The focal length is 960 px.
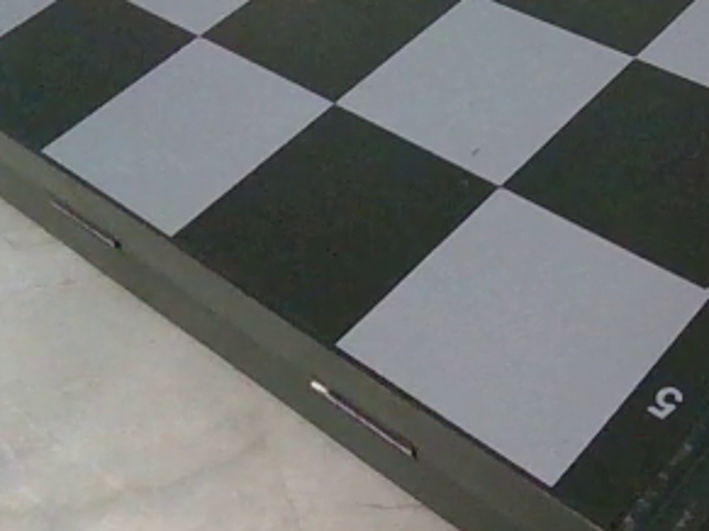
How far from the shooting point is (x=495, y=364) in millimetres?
137

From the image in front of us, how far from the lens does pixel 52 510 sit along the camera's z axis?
0.613 ft

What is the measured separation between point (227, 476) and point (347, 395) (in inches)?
1.66

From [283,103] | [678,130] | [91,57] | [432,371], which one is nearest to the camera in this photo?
[432,371]

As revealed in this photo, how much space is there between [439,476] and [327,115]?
0.070 meters

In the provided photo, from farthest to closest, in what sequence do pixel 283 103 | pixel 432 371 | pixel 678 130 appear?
pixel 283 103, pixel 678 130, pixel 432 371

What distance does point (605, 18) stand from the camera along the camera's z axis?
0.602ft

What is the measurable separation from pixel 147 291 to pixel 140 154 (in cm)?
3.3

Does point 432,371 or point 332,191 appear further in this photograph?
point 332,191

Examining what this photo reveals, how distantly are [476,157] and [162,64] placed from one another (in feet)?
0.238

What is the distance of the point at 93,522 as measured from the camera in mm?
183

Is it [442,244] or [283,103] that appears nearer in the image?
[442,244]

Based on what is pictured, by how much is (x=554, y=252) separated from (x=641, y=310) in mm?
18

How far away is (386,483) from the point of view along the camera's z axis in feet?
0.571

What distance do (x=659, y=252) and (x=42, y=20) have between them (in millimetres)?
146

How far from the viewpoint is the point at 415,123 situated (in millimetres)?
175

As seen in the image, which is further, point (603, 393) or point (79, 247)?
point (79, 247)

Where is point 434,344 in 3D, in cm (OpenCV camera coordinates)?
(1.2, 1.2, 14.2)

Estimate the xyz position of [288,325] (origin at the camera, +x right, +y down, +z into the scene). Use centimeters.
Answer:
(-1.0, 0.9, 15.1)

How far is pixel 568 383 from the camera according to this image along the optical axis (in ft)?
0.434

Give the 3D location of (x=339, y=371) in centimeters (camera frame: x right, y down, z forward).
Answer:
(-0.2, 1.6, 14.8)

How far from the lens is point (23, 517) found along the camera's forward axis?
18.8 cm

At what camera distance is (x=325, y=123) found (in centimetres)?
18.1
